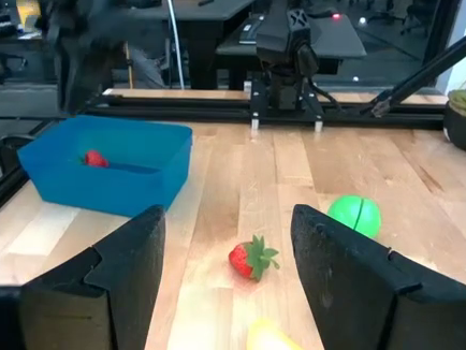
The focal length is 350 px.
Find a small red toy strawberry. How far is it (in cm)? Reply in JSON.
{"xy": [250, 257], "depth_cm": 30.7}
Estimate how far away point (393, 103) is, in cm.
56.7
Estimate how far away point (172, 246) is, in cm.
35.9
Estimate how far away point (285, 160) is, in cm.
50.3
